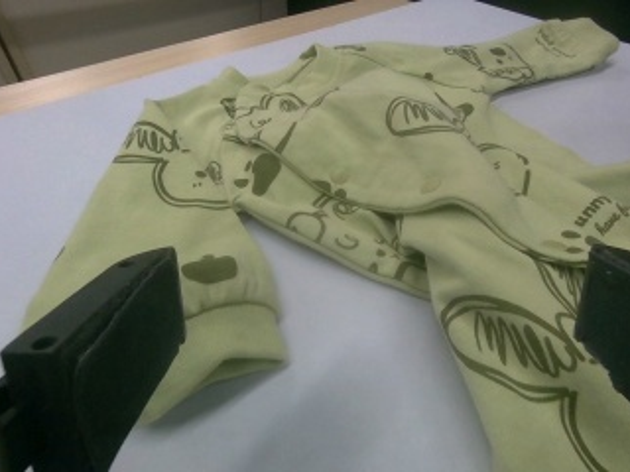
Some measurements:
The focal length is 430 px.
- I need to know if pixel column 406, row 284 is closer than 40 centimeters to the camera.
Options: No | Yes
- Yes
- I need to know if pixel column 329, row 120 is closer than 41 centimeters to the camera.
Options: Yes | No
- Yes
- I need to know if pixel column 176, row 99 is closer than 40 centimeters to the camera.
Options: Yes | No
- Yes
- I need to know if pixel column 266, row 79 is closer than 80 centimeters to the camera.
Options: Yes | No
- Yes
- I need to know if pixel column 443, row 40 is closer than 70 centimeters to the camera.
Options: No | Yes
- Yes
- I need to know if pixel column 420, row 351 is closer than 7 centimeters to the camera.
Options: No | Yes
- No
